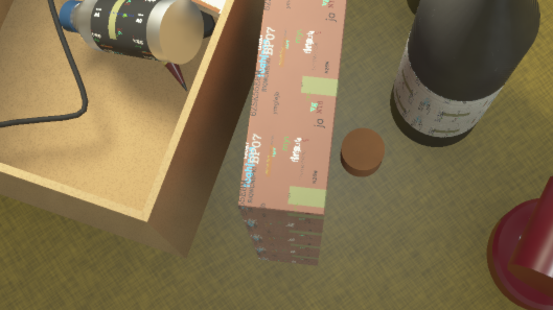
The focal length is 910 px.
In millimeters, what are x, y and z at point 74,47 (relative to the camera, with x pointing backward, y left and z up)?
(-901, 198, 106)

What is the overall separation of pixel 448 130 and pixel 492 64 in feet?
0.576

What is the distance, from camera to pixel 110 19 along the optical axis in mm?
789

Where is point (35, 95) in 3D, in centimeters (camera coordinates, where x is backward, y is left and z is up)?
(-89.1, 23.4, 5.8)

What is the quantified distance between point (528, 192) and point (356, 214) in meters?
0.164

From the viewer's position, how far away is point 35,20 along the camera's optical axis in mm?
909

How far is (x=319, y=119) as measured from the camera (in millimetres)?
583

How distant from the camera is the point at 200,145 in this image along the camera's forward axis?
0.735 metres

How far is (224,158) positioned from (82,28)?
0.179 m

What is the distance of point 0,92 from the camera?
0.892 m

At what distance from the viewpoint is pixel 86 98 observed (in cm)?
83.9

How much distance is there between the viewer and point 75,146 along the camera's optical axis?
0.878 meters

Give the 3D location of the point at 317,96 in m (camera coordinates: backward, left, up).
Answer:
(-0.587, -0.026, 0.038)

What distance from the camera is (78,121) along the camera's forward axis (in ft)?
2.898

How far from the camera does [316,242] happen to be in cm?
69.4
